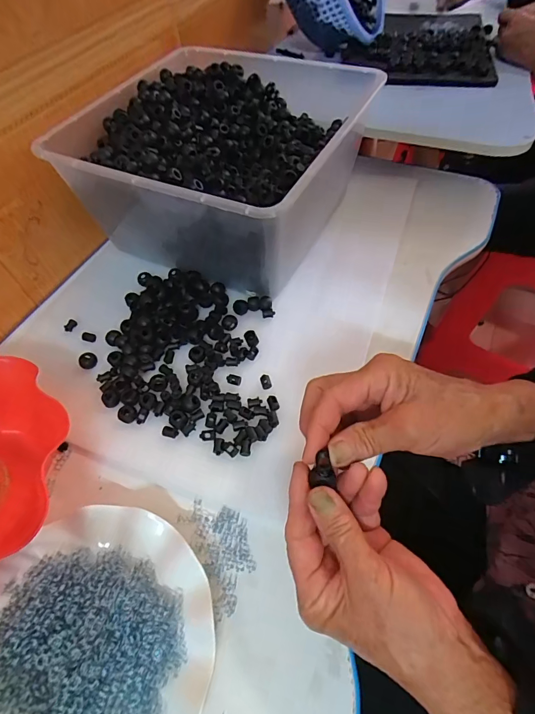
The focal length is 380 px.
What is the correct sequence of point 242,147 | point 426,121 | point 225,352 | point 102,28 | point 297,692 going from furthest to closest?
point 426,121 > point 102,28 > point 242,147 > point 225,352 > point 297,692

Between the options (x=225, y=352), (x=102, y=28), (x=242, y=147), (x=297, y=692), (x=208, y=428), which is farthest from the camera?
(x=102, y=28)

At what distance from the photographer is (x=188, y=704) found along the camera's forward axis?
24.4 centimetres

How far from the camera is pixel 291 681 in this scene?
26.0 cm

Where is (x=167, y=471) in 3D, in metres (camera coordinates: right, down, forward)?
(-0.091, 0.105, 0.345)

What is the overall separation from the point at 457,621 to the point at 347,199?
1.646 feet

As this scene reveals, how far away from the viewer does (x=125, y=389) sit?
0.38m

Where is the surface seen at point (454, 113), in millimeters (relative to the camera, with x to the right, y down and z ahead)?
(313, -407, 632)

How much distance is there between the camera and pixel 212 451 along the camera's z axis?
0.34 m

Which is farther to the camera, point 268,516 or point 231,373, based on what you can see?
point 231,373

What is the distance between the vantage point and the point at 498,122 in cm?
66.2

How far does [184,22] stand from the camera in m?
0.75

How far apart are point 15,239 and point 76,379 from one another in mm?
182

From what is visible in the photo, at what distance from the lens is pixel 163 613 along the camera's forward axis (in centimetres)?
27.2

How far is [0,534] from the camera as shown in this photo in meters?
0.32

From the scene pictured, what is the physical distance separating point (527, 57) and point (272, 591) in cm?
87.1

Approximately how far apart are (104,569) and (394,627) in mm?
215

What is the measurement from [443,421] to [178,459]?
22.9 cm

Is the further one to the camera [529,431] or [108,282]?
[108,282]

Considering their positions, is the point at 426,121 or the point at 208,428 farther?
the point at 426,121

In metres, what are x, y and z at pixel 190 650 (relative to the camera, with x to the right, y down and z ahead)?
(-0.053, 0.203, 0.261)

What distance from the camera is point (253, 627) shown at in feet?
0.91

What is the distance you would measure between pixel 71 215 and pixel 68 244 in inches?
1.47
